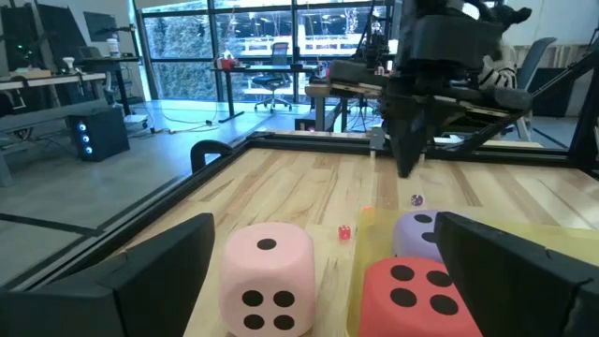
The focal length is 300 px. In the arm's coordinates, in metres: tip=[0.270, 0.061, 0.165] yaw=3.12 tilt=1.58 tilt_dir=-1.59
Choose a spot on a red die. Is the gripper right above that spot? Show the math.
Red die: pixel (413, 303)
Where the gripper would land: below the picture
Offset right in the picture ≈ 0.064 m
Offset up in the picture ≈ 0.065 m
Picture right, in the arm's axes = (cos(yaw), sin(yaw)) = (cos(3.12), sin(3.12)) = (-1.000, 0.022)
Picture up, in the arm's axes = (-sin(yaw), cos(yaw)) = (-0.022, -1.000)
Move = offset right × picture right + offset up × picture up = 0.064 × (-1.000, 0.022) + 0.065 × (-0.022, -1.000) = (-0.065, -0.064) m
Goal = tip + move = (0.270, 0.061) + (-0.065, -0.064) = (0.205, -0.003) m
Distance to move = √((-0.065)² + (-0.064)²) = 0.091 m
Lined up (within 0.02 m)? 0.091 ≥ 0.02, so no
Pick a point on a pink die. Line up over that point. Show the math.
Pink die: pixel (267, 295)
Where the gripper would land: below the picture
Offset right in the picture ≈ -0.041 m
Offset up in the picture ≈ 0.104 m
Picture right, in the arm's axes = (cos(yaw), sin(yaw)) = (cos(3.12), sin(3.12)) = (-1.000, 0.022)
Picture up, in the arm's axes = (-sin(yaw), cos(yaw)) = (-0.022, -1.000)
Move = offset right × picture right + offset up × picture up = -0.041 × (-1.000, 0.022) + 0.104 × (-0.022, -1.000) = (0.039, -0.105) m
Goal = tip + move = (0.270, 0.061) + (0.039, -0.105) = (0.309, -0.044) m
Distance to move = √(0.039² + (-0.105)²) = 0.112 m
Lined up to begin with (within 0.02 m)? 0.112 ≥ 0.02, so no
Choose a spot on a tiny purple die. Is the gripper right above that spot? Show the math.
Tiny purple die: pixel (416, 197)
Where the gripper would land: below the picture
Offset right in the picture ≈ 0.174 m
Offset up in the picture ≈ 0.355 m
Picture right, in the arm's axes = (cos(yaw), sin(yaw)) = (cos(3.12), sin(3.12)) = (-1.000, 0.022)
Picture up, in the arm's axes = (-sin(yaw), cos(yaw)) = (-0.022, -1.000)
Move = offset right × picture right + offset up × picture up = 0.174 × (-1.000, 0.022) + 0.355 × (-0.022, -1.000) = (-0.182, -0.351) m
Goal = tip + move = (0.270, 0.061) + (-0.182, -0.351) = (0.088, -0.290) m
Distance to move = √((-0.182)² + (-0.351)²) = 0.395 m
Lined up (within 0.02 m)? 0.395 ≥ 0.02, so no
